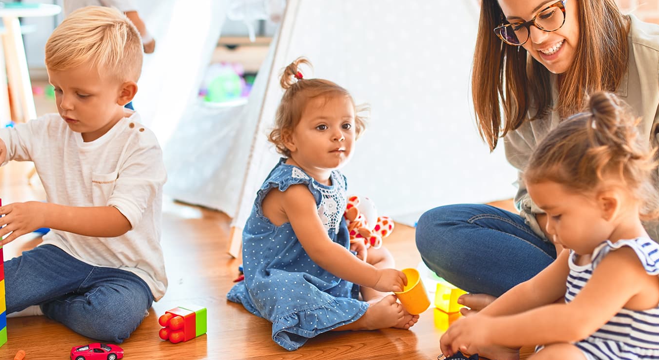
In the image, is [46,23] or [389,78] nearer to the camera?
[389,78]

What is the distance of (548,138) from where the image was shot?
3.31 ft

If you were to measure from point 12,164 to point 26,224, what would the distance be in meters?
1.72

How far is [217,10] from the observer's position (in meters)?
2.58

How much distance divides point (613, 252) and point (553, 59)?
1.29 feet

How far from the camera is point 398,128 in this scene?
2.35m

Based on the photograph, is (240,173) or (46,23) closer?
(240,173)

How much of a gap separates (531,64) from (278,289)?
0.61 meters

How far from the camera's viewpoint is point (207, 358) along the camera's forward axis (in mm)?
1388

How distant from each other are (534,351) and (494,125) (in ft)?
1.35

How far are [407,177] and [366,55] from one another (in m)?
0.38

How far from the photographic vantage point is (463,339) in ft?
3.36

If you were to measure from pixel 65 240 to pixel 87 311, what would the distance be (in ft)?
0.62

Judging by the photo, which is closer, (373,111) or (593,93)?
(593,93)

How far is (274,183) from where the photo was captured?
4.96 ft

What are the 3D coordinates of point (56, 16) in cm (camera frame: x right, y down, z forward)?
(-166, -99, 492)

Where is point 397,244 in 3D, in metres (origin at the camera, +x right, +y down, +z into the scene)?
(0.17, 0.16, 2.03)

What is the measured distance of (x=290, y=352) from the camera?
4.64 ft

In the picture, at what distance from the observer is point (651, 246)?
0.99 meters

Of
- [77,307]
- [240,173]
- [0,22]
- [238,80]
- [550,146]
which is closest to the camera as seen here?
[550,146]

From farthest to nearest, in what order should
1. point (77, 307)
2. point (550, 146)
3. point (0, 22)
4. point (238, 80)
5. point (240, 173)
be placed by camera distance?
point (0, 22) > point (238, 80) > point (240, 173) > point (77, 307) > point (550, 146)

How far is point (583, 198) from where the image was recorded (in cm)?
98

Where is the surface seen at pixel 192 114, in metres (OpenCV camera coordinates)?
(-0.44, -0.21, 2.61)
